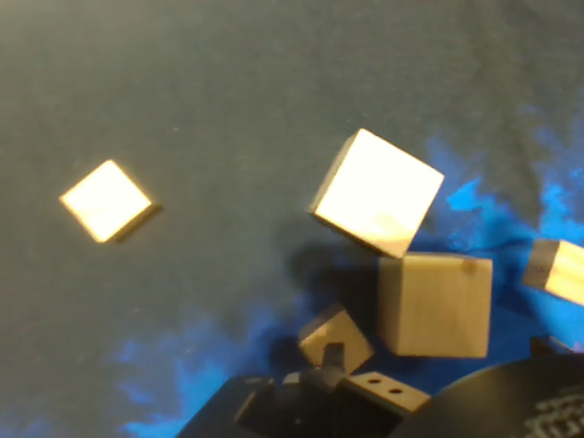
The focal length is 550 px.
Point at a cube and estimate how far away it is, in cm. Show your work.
Pixel: (563, 273)
Endpoints: (555, 294), (574, 244)
Span in the image = √((574 - 555)² + (294 - 244)²) = 53 px
Actual span ≈ 3.0 cm
Distance from the camera = focal length × actual span / span in the image = 550 × 3.0 / 53 = 31.1 cm
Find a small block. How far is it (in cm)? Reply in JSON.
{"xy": [331, 329], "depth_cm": 29.3}
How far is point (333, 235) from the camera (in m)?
0.32
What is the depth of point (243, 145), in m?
0.31
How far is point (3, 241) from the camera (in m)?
0.29
